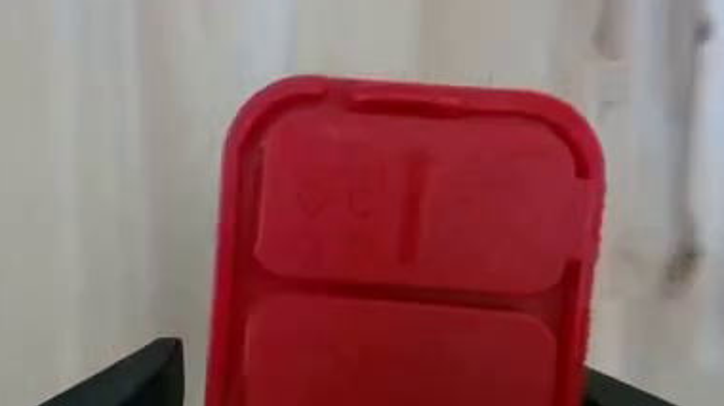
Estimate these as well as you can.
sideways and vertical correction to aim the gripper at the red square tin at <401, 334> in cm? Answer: 0.7 centimetres right, then 2.0 centimetres up
